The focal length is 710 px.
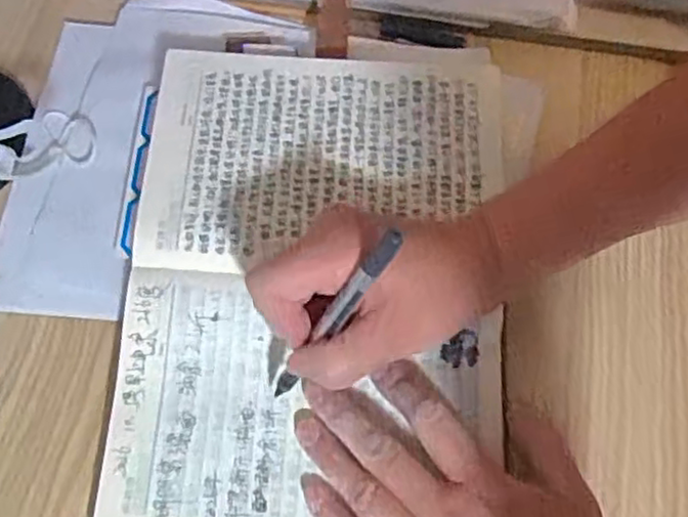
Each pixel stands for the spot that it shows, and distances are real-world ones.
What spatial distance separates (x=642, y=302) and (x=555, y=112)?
178 mm

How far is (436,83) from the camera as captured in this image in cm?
43.5

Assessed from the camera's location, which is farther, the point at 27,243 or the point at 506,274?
the point at 27,243

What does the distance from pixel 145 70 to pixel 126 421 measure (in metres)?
0.234

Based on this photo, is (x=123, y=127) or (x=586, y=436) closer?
(x=586, y=436)

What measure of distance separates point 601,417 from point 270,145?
236mm

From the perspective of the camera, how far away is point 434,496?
339 millimetres

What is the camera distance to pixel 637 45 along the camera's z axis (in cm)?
49.2

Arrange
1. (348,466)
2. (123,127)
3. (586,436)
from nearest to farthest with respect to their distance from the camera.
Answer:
(348,466) → (586,436) → (123,127)

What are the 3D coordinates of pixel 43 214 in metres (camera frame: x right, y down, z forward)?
(-0.184, -0.027, 0.420)

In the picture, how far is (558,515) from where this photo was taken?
33.7 centimetres

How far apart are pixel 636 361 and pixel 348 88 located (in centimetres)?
22.7

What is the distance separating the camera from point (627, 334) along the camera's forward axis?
40.9 cm

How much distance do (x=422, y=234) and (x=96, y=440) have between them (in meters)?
0.207

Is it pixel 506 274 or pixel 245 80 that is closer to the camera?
pixel 506 274

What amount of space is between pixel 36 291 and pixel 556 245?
289 millimetres

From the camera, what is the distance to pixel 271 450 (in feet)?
1.224

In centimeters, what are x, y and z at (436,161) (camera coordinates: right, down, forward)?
(5.4, -5.7, 41.4)

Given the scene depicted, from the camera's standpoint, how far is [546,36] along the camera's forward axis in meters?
0.495

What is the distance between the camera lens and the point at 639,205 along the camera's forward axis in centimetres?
35.2

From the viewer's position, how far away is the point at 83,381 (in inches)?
15.51

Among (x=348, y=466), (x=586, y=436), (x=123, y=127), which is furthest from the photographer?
(x=123, y=127)

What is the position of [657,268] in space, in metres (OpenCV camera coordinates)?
(0.178, 0.005, 0.414)
